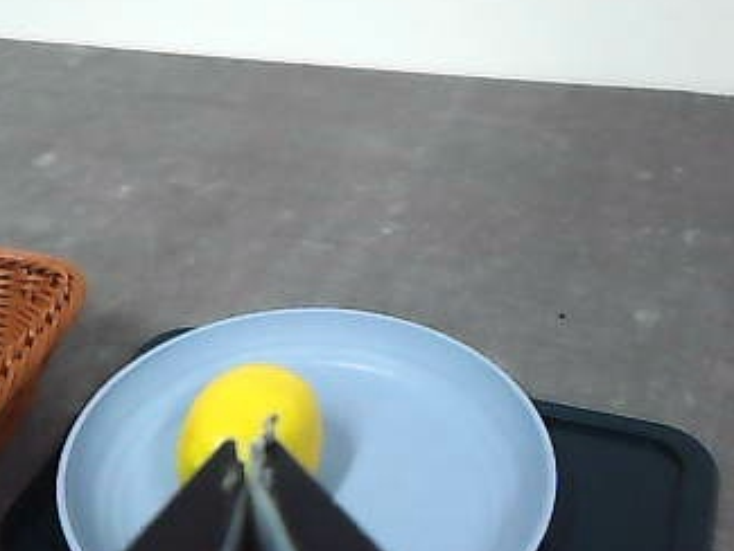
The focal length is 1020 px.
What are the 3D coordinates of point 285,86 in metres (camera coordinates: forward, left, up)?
(0.772, 0.062, 0.144)

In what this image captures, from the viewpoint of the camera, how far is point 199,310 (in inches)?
21.24

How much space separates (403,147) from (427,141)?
1.9 cm

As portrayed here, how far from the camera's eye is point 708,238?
0.590 m

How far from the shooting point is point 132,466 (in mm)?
425

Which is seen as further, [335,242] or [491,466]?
[335,242]

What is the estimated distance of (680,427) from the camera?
0.465m

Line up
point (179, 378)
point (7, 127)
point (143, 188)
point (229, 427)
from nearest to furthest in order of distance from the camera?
point (229, 427) → point (179, 378) → point (143, 188) → point (7, 127)

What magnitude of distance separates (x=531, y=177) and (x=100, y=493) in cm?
35.5

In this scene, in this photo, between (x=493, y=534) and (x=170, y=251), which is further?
(x=170, y=251)

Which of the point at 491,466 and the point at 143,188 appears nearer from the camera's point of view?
the point at 491,466

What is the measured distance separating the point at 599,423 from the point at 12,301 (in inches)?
10.78

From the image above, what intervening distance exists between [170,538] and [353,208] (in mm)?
531

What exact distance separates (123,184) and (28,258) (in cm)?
19.4

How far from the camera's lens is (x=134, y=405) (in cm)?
44.1

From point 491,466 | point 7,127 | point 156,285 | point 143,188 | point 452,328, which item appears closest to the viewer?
point 491,466

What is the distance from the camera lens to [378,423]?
449mm

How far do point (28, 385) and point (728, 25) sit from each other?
0.521 m

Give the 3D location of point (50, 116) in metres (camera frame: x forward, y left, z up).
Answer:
(0.743, 0.237, 0.120)

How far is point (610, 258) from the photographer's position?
0.574m

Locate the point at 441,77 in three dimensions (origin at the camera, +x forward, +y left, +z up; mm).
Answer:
(779, -55, 149)

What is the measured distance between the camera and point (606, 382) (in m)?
0.490

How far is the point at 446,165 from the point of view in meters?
0.664
